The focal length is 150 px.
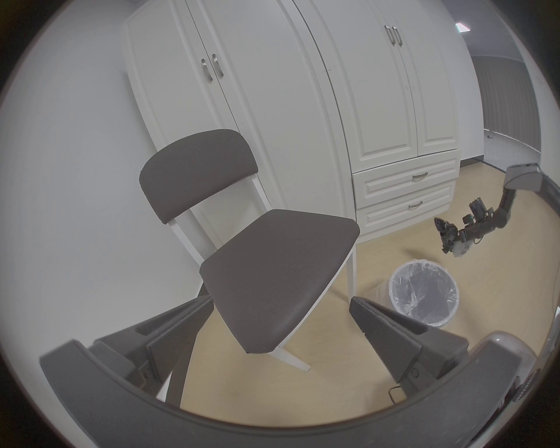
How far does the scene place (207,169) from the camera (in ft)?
1.438

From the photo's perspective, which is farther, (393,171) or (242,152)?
(393,171)

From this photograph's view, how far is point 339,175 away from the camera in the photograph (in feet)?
2.060

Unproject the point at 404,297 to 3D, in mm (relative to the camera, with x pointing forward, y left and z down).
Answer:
(376, -413, 240)

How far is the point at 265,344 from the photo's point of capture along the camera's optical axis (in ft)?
0.662

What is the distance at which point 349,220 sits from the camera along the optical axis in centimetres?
38.9

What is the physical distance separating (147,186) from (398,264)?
107.7 centimetres

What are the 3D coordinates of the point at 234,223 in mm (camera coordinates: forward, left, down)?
(757, 232, -5)

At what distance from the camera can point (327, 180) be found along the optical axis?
0.643 m

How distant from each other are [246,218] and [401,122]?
87.2 centimetres

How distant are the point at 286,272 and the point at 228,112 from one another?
23.83 inches

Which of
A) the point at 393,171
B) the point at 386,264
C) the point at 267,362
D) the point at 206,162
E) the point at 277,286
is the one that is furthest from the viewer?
the point at 386,264

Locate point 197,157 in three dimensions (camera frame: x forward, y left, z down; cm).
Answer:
(41.5, 25.7, -20.9)

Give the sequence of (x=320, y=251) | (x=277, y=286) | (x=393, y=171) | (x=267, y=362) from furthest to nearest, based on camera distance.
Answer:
(x=393, y=171) > (x=267, y=362) > (x=320, y=251) > (x=277, y=286)

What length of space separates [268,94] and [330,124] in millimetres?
263

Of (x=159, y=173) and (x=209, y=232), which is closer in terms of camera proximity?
(x=159, y=173)

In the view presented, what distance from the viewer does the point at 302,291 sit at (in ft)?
0.856

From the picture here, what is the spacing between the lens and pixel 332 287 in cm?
69.8

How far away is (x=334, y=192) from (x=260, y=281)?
541 millimetres

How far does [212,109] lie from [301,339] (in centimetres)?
100.1

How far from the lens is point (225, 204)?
69.9 cm

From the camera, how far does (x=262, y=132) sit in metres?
0.536

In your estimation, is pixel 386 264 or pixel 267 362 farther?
pixel 386 264
